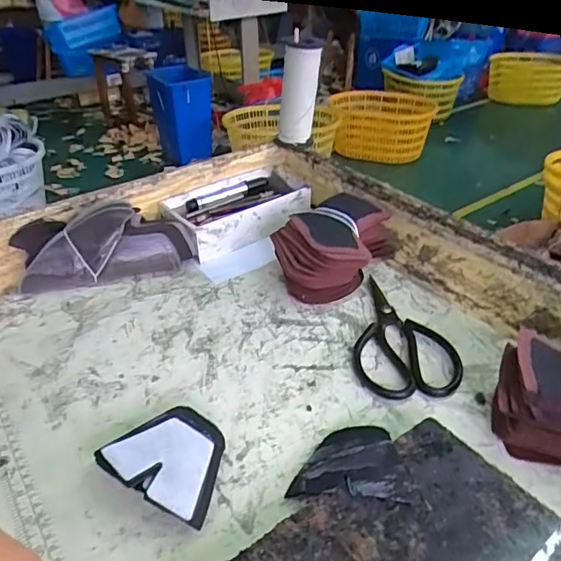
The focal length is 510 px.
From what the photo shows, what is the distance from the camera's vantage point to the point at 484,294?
0.566 m

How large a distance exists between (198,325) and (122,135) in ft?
6.649

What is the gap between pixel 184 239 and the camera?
61.3cm

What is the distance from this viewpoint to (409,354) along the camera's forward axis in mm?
505

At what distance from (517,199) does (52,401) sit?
221.8 cm

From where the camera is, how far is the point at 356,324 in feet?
1.779

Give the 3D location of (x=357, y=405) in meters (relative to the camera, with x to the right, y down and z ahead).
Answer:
(0.069, 0.112, 0.459)

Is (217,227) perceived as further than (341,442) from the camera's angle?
Yes

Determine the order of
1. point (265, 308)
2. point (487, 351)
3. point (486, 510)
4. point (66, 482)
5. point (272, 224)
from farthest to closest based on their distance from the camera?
point (272, 224) → point (265, 308) → point (487, 351) → point (66, 482) → point (486, 510)

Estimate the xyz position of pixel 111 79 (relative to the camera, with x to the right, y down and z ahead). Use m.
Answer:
(-0.734, -0.874, 2.224)

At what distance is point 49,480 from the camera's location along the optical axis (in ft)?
1.317

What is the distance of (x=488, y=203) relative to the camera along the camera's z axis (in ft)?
7.355

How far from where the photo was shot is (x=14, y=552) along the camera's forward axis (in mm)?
228

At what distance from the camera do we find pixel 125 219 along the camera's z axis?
582 mm

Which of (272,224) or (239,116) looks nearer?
(272,224)

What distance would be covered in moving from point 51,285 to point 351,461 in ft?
1.293

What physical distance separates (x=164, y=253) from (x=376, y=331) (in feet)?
0.871

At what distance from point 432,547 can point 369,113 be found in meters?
2.472

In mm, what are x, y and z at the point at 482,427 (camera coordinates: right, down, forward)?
(173, 126, 438)

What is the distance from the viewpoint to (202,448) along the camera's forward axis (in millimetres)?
386

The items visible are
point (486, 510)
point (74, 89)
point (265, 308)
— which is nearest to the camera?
point (486, 510)

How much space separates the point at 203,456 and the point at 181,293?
0.246 metres

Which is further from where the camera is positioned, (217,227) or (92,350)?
(217,227)
